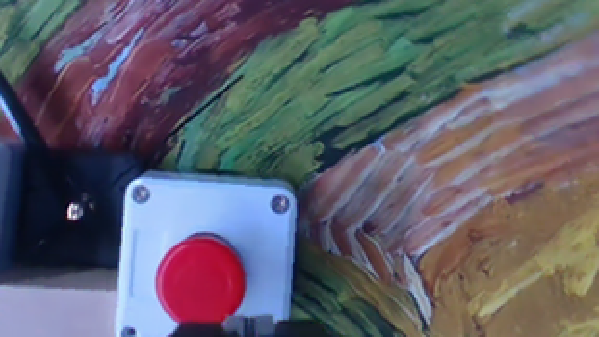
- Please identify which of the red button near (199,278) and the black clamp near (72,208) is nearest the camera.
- The red button is in front.
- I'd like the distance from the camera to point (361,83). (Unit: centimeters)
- I'd estimate 42.5 cm.
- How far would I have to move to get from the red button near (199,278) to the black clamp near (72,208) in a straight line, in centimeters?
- About 9.6 cm apart.
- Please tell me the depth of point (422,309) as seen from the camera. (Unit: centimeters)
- Somewhere near 43.4 cm.
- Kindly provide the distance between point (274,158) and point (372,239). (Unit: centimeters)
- 6.2 cm or so.
